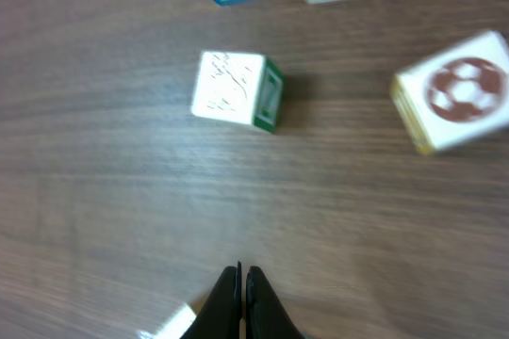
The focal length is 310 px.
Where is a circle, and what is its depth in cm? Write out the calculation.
Location: (467, 86)
Opposite edges: (466, 57), (466, 121)
Size in the image = 121 − 57 = 64 px
Real size ≈ 2.1 cm
Distance from the camera = focal length × real size ÷ size in the image = 310 × 2.1 ÷ 64 = 10.2 cm
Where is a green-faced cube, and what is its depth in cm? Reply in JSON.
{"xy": [240, 78], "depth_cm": 12.9}
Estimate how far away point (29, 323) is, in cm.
22.9
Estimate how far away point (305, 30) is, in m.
0.15
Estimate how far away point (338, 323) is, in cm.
14.0
